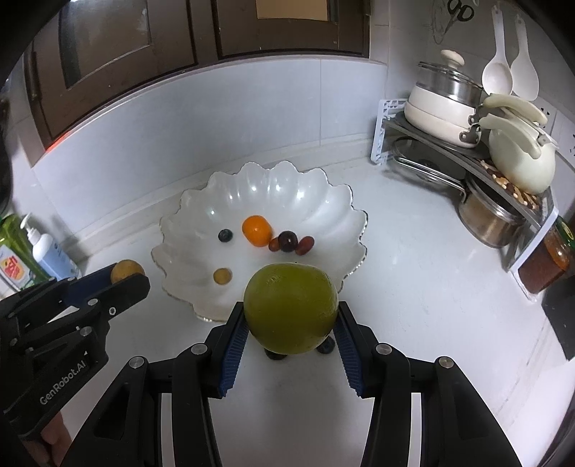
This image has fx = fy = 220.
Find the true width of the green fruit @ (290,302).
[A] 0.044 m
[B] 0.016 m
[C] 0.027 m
[A]
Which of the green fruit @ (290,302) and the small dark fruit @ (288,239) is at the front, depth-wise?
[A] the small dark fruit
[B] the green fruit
[B]
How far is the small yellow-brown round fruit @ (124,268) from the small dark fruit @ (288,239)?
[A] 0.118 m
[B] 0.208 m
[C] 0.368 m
[B]
